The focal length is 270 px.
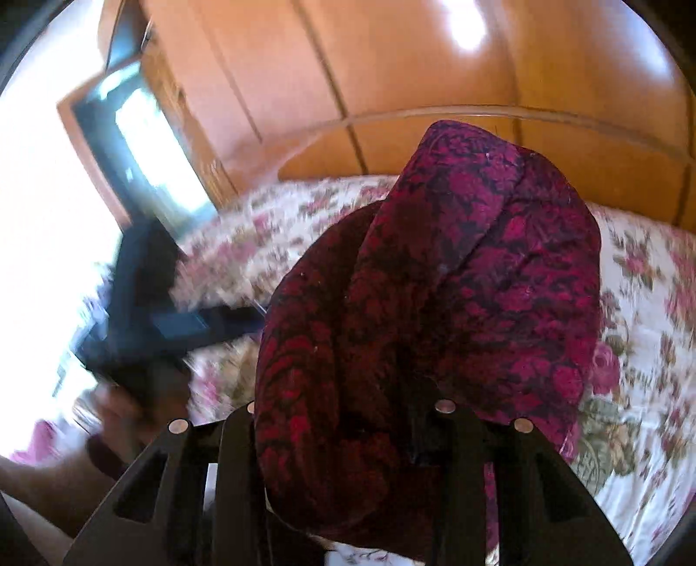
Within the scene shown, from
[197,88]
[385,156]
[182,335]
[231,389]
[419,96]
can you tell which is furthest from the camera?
[197,88]

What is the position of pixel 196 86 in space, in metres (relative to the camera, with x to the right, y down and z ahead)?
(-0.609, -0.824, 0.697)

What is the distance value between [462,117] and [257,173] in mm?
792

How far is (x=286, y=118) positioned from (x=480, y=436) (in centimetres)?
83.2

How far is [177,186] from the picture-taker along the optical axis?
6.717 ft

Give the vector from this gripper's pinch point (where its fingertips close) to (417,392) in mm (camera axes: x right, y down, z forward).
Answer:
(23, -2, -44)

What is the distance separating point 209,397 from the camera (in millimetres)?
296

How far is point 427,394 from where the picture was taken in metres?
0.08

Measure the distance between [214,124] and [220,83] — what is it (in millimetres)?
220

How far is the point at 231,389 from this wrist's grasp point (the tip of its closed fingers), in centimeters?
23.8

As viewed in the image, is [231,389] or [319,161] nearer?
[231,389]

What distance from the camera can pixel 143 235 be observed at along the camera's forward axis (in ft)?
0.45

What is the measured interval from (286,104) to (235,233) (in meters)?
0.40

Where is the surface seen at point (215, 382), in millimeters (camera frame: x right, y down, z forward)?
(-177, 120, 311)

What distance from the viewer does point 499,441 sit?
0.211ft

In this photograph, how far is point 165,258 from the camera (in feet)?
0.48

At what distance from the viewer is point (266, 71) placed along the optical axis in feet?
1.76

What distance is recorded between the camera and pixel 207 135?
91.3 centimetres

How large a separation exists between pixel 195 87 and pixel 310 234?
92.7cm

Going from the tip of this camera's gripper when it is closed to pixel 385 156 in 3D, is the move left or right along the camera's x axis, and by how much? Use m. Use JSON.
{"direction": "right", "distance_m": 0.089}

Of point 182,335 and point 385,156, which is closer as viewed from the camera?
point 182,335

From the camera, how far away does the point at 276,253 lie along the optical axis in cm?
48.8

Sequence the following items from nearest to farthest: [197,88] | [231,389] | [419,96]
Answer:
[231,389] → [419,96] → [197,88]

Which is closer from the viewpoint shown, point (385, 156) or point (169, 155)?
point (385, 156)

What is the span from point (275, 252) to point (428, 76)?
461mm

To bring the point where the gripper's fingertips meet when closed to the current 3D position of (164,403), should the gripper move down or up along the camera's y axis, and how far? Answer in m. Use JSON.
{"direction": "down", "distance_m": 0.038}

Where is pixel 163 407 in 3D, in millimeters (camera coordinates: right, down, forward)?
(-125, 78, 137)
